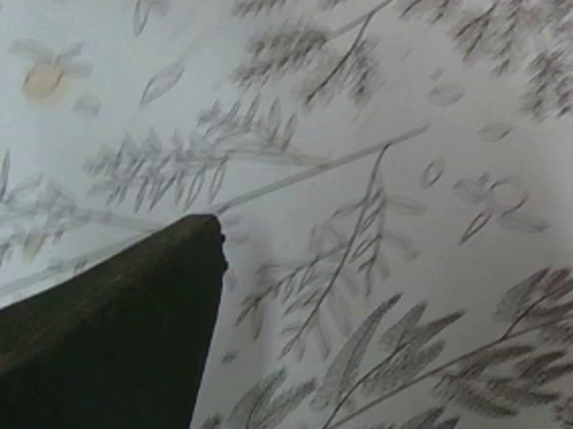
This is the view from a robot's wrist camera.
1. From the camera, how far is point <254, 51>? Roughly is fine.
About 22 centimetres from the camera.
2. From the camera, how far is point <175, 278>? Roughly is fine.
About 13 centimetres from the camera.
3. From the camera, how far is point <357, 241>? Roughly is fine.
About 20 centimetres from the camera.
4. From the camera, how far is point <246, 292>? Roughly is fine.
About 20 centimetres from the camera.
5. From the camera, how far is point <424, 399>? Roughly is fine.
About 18 centimetres from the camera.
